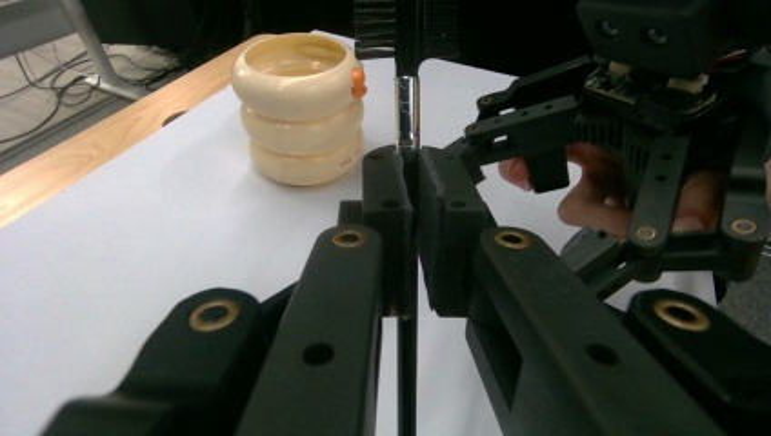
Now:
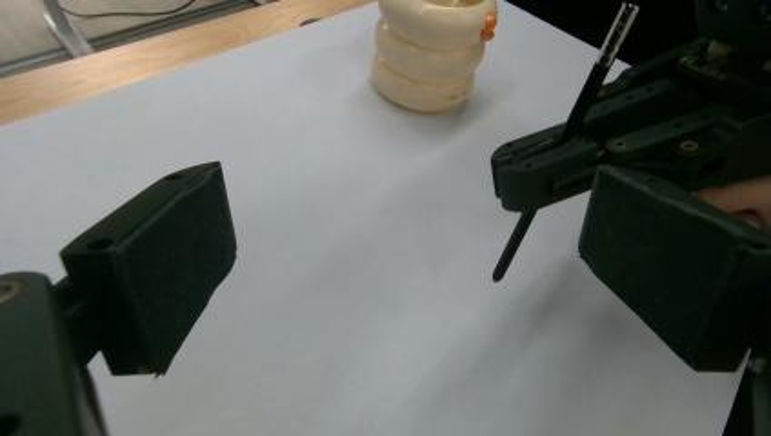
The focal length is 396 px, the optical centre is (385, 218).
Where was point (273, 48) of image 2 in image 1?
[134, 160]
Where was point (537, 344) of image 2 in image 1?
hidden
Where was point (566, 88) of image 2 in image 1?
[455, 114]
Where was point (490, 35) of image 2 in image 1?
[362, 90]
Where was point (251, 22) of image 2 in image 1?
[104, 137]
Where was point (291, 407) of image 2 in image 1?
out of view
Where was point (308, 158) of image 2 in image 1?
[203, 282]
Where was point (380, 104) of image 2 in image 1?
[272, 189]
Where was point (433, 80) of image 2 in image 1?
[320, 151]
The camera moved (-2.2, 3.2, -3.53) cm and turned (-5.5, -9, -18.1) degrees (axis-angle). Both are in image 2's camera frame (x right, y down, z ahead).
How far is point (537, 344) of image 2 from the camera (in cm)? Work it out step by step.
In image 1: hidden, so can't triangulate
Estimated depth: about 25.3 cm
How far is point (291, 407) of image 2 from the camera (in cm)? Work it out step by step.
In image 1: out of view, so can't triangulate
Estimated depth: about 21.3 cm
